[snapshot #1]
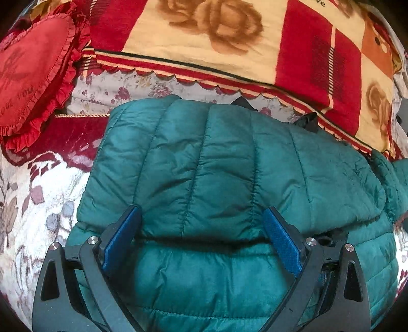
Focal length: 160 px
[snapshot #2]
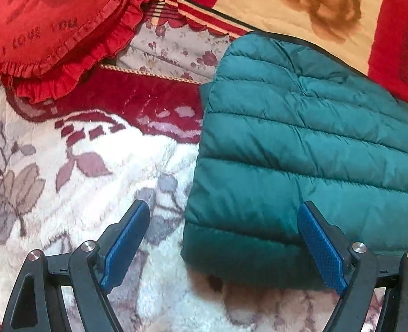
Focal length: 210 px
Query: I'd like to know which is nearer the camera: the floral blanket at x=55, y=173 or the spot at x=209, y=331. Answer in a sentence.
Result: Pretty sure it's the spot at x=209, y=331.
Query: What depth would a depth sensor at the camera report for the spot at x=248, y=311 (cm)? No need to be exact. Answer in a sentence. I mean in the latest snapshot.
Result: The spot at x=248, y=311 sits about 13 centimeters away.
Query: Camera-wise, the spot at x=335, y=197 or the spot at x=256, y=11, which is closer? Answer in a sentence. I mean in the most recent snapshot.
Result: Pretty sure it's the spot at x=335, y=197.
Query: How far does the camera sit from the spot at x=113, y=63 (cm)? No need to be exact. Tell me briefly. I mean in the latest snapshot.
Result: About 32 centimeters from the camera.
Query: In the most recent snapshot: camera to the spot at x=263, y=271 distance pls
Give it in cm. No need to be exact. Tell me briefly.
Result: Roughly 12 centimeters.
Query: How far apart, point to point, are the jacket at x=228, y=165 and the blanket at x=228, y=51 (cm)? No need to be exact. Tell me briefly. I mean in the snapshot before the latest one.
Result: Looks like 21 centimeters.
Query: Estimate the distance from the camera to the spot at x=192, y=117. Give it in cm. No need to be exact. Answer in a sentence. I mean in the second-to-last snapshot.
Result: I'd say 16 centimeters.
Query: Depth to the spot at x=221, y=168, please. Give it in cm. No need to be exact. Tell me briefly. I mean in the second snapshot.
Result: Somewhere near 14 centimeters.
